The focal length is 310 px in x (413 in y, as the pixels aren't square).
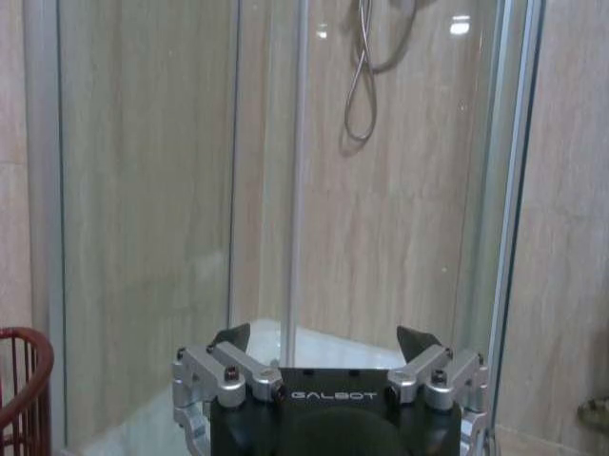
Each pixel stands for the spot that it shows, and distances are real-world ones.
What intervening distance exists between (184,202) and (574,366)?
1282 mm

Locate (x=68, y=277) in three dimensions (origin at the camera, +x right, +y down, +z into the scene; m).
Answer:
(-0.441, 0.066, 0.565)

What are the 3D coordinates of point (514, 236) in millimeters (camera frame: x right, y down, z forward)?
(471, 11, 722)

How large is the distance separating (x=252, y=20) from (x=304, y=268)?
72.3 centimetres

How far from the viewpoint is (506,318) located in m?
0.737

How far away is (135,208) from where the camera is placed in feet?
2.286

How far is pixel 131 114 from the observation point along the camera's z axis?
0.671 metres

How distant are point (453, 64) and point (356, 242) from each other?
58.1cm

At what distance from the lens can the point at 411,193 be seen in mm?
1144

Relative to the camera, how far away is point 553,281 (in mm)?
1035

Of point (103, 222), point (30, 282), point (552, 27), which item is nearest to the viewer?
point (30, 282)

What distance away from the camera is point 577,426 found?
1.033m

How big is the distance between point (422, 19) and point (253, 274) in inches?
37.20

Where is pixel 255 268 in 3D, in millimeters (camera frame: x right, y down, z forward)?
(-221, 117, 1263)

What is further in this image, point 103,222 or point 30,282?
point 103,222

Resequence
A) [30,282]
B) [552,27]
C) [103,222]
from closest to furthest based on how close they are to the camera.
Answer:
[30,282]
[103,222]
[552,27]

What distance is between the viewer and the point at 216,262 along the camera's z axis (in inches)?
39.98

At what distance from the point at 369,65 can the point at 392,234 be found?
0.481 m

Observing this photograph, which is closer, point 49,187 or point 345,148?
point 49,187

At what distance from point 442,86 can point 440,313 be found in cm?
60.6

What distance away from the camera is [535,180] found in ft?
3.398

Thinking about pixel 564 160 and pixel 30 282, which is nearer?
pixel 30 282

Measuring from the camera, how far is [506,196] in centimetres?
70.1
